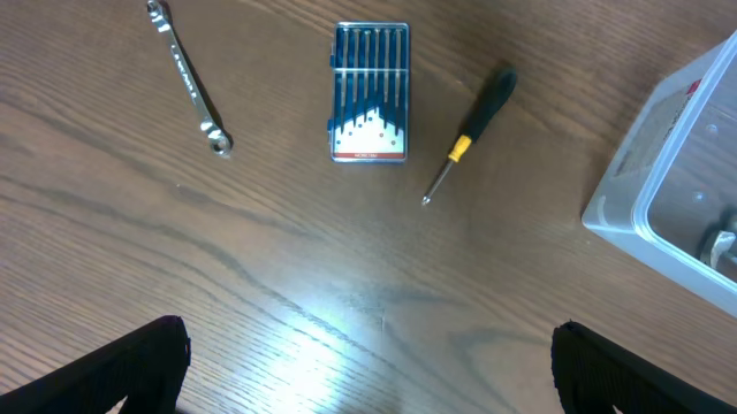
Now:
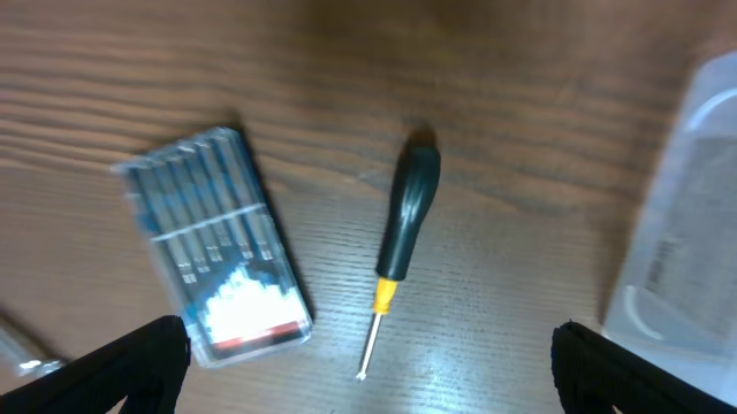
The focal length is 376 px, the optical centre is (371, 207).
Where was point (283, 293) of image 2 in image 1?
[396, 131]
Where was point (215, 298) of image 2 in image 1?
[351, 122]
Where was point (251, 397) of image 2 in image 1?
[340, 200]
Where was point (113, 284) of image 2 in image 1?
[285, 95]
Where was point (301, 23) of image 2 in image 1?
out of view
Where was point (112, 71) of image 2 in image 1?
out of view
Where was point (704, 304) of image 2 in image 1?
[644, 156]
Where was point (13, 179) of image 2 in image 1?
[258, 15]
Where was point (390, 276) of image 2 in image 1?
[469, 134]
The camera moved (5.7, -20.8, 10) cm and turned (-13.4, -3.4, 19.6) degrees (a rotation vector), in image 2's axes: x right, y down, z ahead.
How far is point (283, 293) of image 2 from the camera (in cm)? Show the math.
In image 1: (396, 131)
Lens distortion: small
Corrected for the turn = (396, 131) rotated by (13.4, 3.4, -19.6) degrees = (376, 26)
Shift in y = 26 - 293 = -267 px
Pixels from centre = 26 - 207 = -181 px
Depth = (focal length × move down - pixels from centre × move ahead) / shift = (376 × (-20.8) - (-181) × 10) / (-267) = (-7820.8 - (-1810)) / (-267) = -6010.8 / (-267) = 22.5 cm
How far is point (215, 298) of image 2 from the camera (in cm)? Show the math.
In image 1: (351, 122)
Lens distortion: small
Corrected for the turn = (351, 122) rotated by (13.4, 3.4, -19.6) degrees = (327, 34)
Shift in y = 34 - 298 = -264 px
Pixels from centre = 34 - 207 = -173 px
Depth = (focal length × move down - pixels from centre × move ahead) / shift = (376 × (-20.8) - (-173) × 10) / (-264) = (-7820.8 - (-1730)) / (-264) = -6090.8 / (-264) = 23.1 cm
